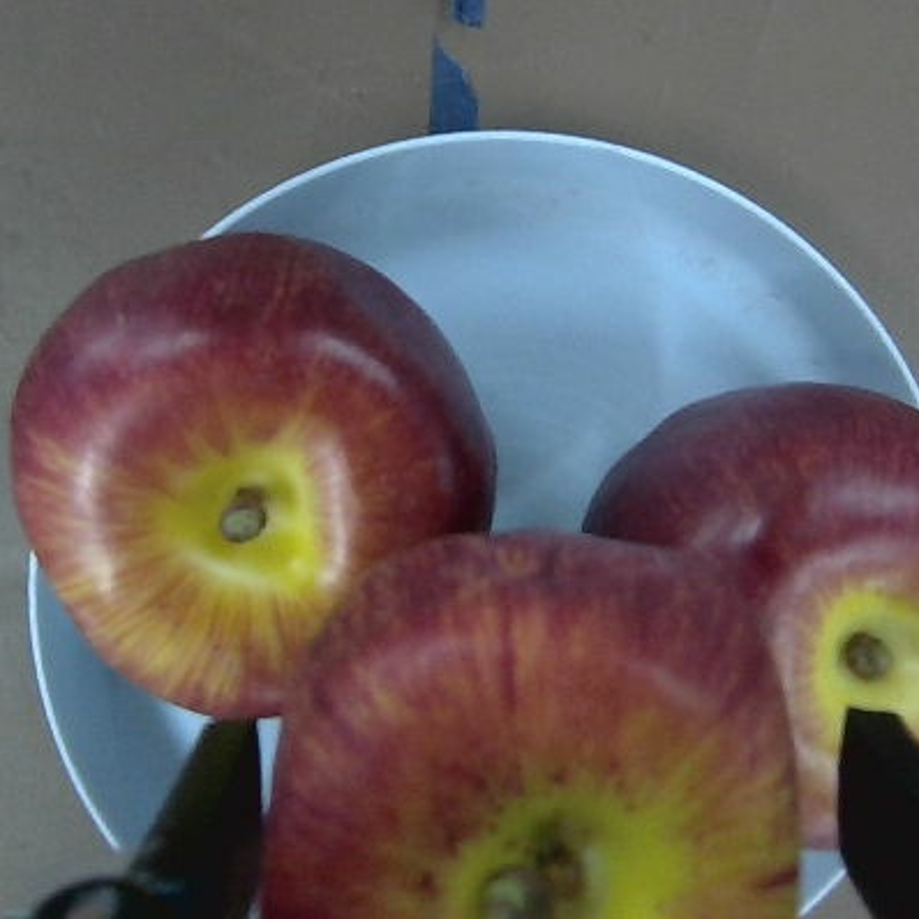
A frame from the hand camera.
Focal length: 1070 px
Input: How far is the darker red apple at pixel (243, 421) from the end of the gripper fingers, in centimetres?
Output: 6.7 centimetres
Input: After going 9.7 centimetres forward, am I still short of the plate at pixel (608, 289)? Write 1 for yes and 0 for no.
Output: 0
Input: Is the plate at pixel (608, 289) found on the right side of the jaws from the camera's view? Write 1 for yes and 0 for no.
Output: 1
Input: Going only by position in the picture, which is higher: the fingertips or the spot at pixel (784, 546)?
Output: the spot at pixel (784, 546)
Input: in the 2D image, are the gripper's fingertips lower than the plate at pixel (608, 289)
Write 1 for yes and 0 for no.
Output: 1
